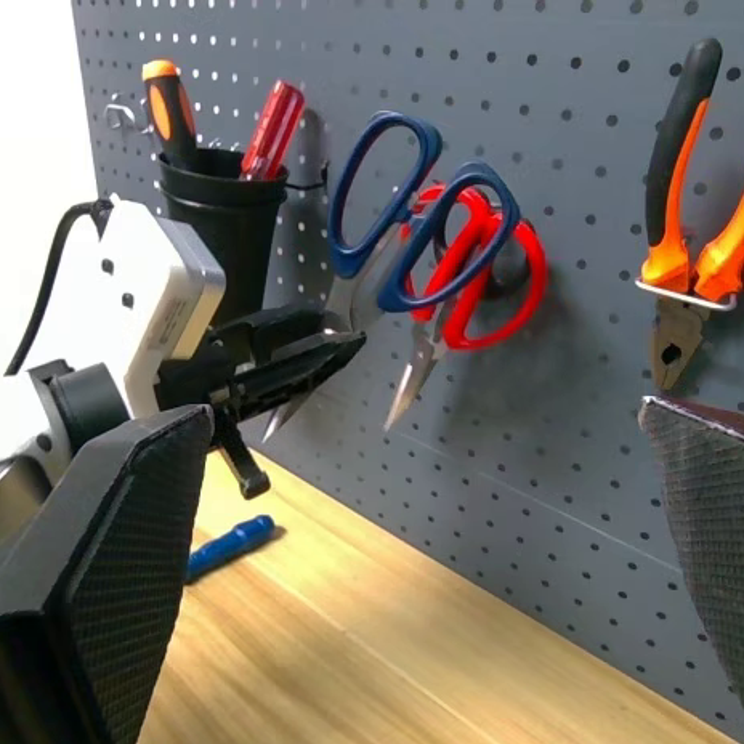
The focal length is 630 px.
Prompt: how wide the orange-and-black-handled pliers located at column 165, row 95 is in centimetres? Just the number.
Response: 2.3

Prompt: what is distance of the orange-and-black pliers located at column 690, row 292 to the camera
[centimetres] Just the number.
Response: 30.6

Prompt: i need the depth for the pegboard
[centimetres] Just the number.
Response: 44.2

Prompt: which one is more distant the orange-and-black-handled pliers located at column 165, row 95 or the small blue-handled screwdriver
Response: small blue-handled screwdriver

